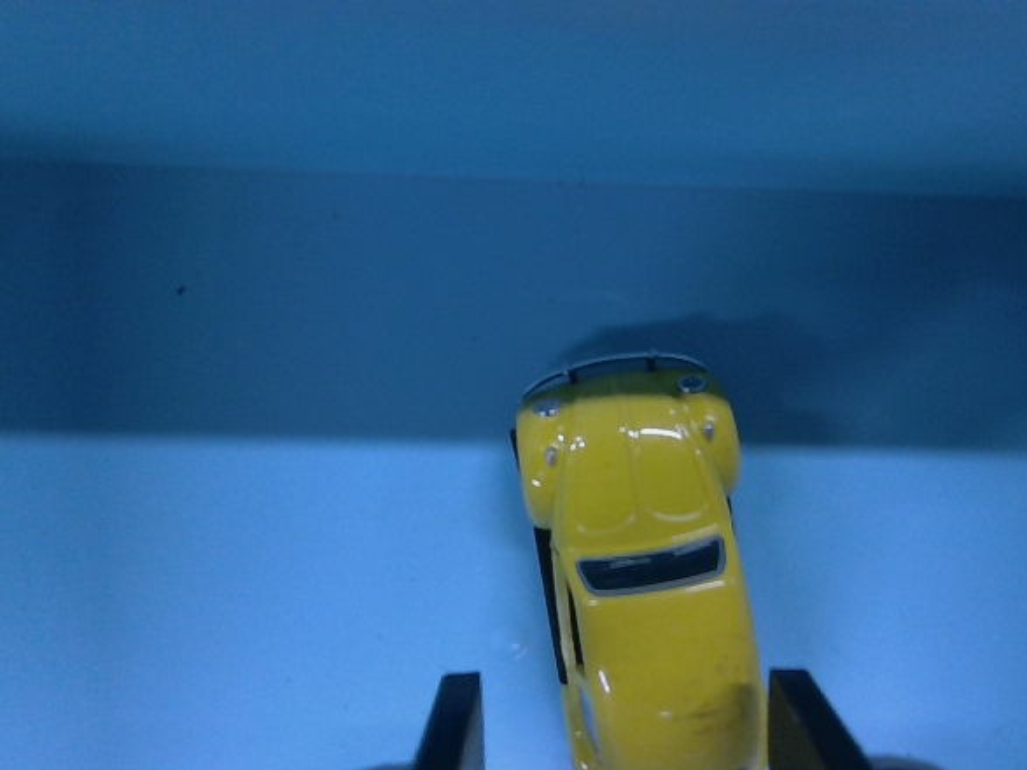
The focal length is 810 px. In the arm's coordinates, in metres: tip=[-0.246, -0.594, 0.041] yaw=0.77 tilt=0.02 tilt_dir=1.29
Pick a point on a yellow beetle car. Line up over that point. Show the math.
Yellow beetle car: pixel (623, 438)
Spot straight below the gripper: (624, 716)
Offset right in the picture ≈ 0.001 m
Offset up in the picture ≈ 0.055 m
Picture right, in the arm's axes = (cos(yaw), sin(yaw)) = (cos(0.77), sin(0.77)) = (0.718, 0.696)
Picture up, in the arm's axes = (-sin(yaw), cos(yaw)) = (-0.696, 0.718)
Move = offset right * picture right + offset up * picture up = 0.001 * (0.718, 0.696) + 0.055 * (-0.696, 0.718) = (-0.038, 0.040) m
Target = tip + move = (-0.246, -0.594) + (-0.038, 0.040) = (-0.284, -0.554) m
Distance to move = sqrt((-0.038)^2 + 0.040^2) = 0.055 m
Lined up before the move (within 0.02 m)? 0.055 >= 0.02, so no
